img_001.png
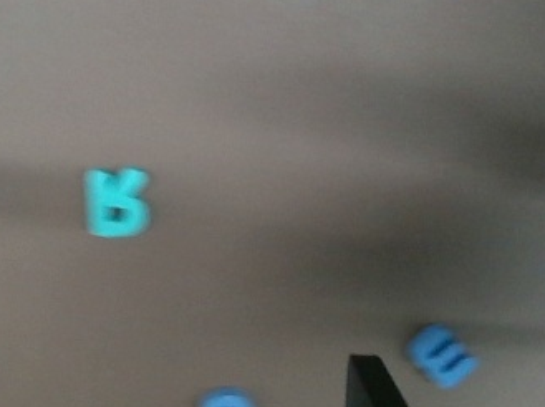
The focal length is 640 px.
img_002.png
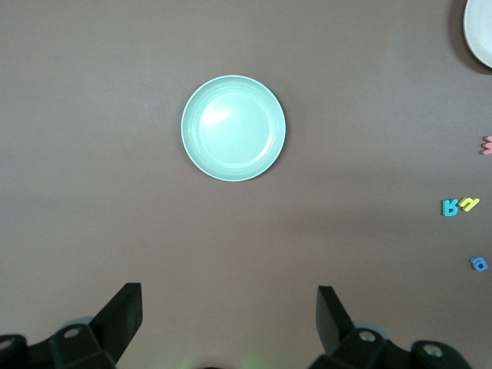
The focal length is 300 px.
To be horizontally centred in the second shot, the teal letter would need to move left.
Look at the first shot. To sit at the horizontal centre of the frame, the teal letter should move right.
